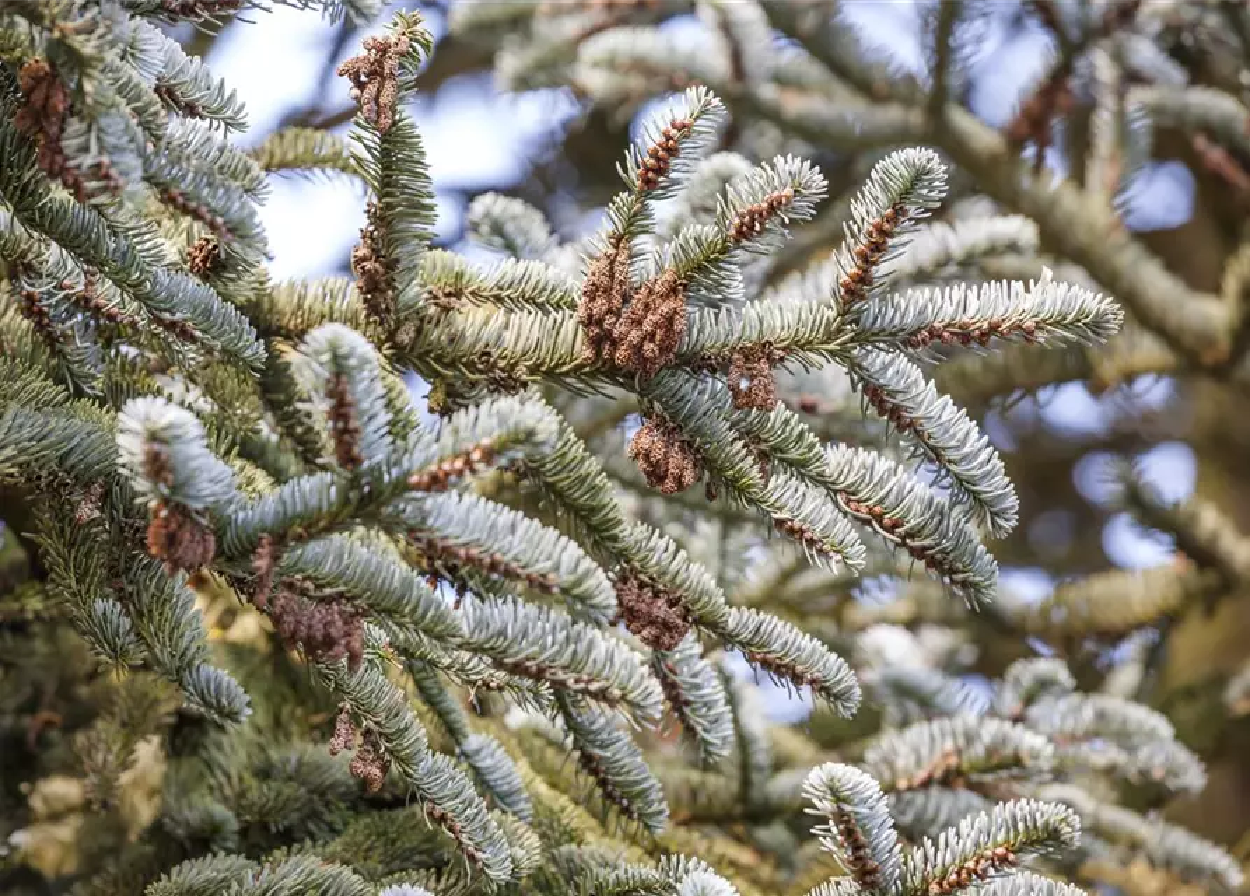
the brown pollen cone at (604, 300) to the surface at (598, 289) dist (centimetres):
0.3
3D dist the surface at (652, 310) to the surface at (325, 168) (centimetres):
15.4
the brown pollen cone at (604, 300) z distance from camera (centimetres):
39.1
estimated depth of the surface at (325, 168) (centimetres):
50.4
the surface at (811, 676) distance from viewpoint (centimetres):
41.3
